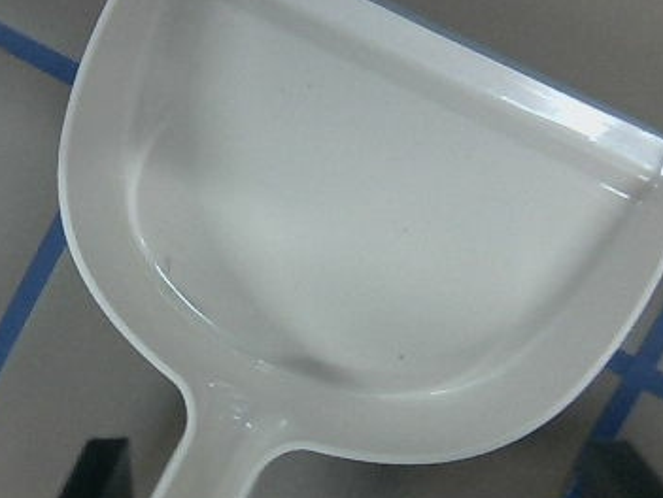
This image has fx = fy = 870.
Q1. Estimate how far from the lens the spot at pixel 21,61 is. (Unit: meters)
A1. About 0.368 meters.

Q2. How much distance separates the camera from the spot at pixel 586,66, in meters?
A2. About 0.366 meters.

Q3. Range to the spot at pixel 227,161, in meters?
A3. About 0.349 meters.

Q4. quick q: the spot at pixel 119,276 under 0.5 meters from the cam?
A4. Yes.

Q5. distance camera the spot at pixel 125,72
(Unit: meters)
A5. About 0.340 meters.

